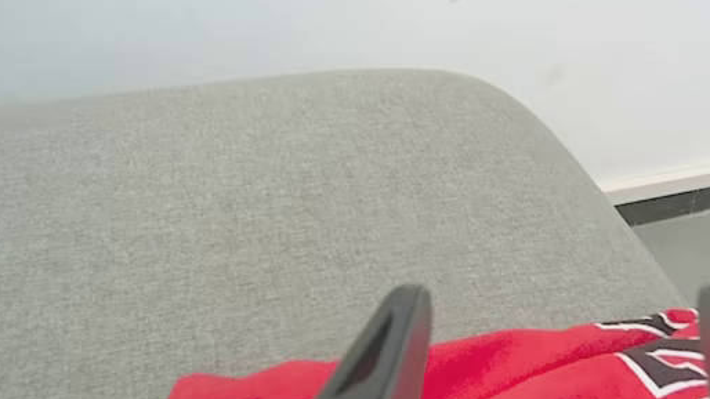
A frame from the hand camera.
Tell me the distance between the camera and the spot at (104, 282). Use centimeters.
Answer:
About 28.2 centimeters.
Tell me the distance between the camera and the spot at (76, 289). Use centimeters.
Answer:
About 28.0 centimeters.
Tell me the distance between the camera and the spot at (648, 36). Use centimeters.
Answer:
About 65.8 centimeters.
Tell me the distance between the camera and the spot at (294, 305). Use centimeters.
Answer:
About 26.7 centimeters.
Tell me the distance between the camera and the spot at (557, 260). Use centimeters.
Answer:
About 28.8 centimeters.
